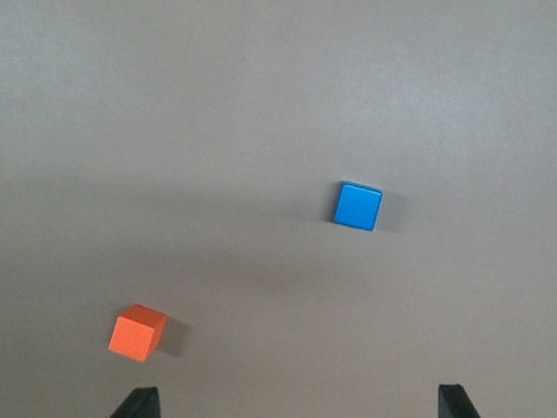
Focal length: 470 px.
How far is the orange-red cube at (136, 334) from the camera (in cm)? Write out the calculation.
True size ≈ 6.7 cm
Edges: (129, 357), (145, 308)
Size in the image = √((145 − 129)² + (357 − 308)²) = 52 px
Distance = focal length × true size / size in the image = 470 × 6.7 / 52 = 60.6 cm
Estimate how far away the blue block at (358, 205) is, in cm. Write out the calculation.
True size ≈ 5.1 cm
Edges: (353, 227), (363, 187)
Size in the image = √((363 − 353)² + (227 − 187)²) = 41 px
Distance = focal length × true size / size in the image = 470 × 5.1 / 41 = 58.5 cm
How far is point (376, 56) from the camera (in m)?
0.590
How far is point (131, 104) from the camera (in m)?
0.608
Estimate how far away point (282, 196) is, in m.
0.623
